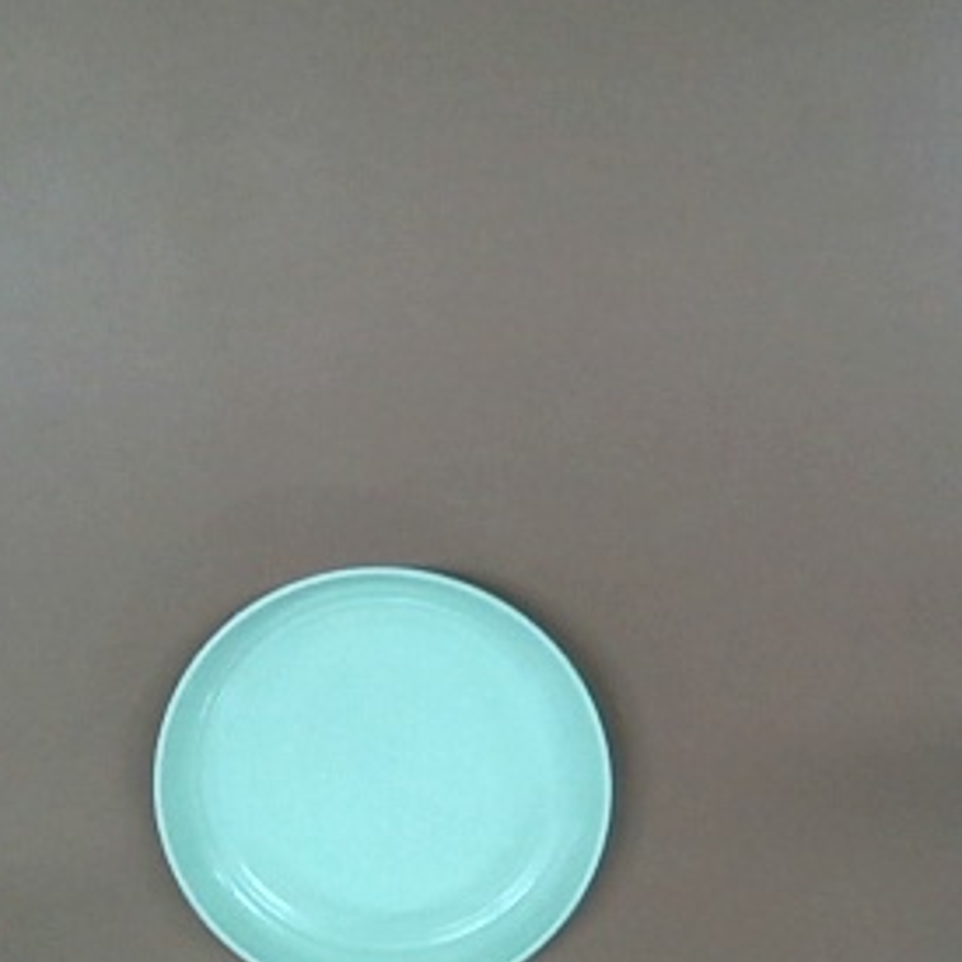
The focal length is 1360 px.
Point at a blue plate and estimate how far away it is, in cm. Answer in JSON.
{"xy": [386, 785], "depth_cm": 61.0}
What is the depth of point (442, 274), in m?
0.578
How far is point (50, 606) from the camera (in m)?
0.601
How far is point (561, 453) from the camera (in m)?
0.589
